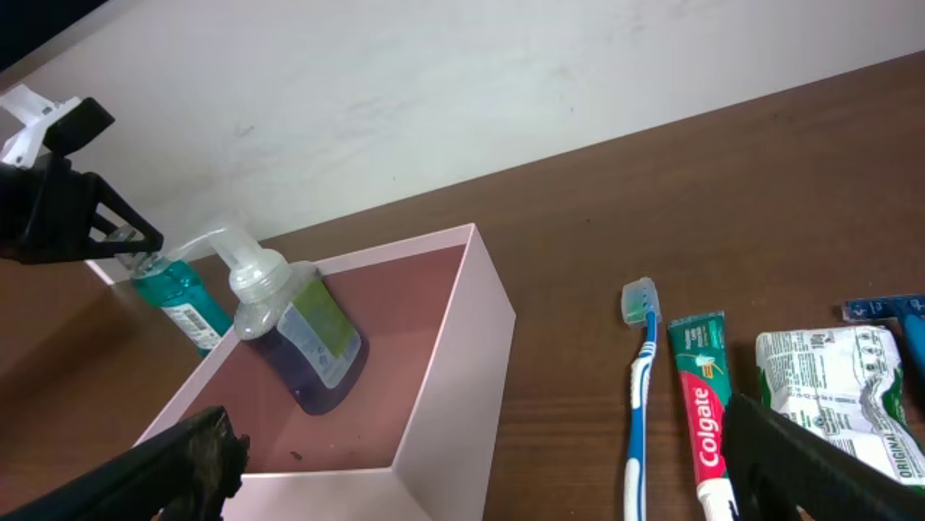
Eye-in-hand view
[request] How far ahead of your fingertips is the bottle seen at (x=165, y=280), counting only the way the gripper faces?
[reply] Approx. 29.8 centimetres.
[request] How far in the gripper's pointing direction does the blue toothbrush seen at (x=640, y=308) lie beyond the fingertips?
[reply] Approx. 20.6 centimetres.
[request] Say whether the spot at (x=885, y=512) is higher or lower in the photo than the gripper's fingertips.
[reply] The spot at (x=885, y=512) is lower in the photo.
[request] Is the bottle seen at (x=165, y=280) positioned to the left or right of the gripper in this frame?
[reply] The answer is left.
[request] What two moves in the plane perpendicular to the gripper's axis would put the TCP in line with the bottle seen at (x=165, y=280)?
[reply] To center the bottle seen at (x=165, y=280) on the tool axis, the gripper moves 26.5 centimetres to the left and 11.9 centimetres down.
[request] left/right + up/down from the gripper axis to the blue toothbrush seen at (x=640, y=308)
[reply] The gripper should go 12.3 centimetres to the right and 9.3 centimetres down.
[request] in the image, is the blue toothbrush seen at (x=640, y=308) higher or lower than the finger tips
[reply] The blue toothbrush seen at (x=640, y=308) is higher in the image.
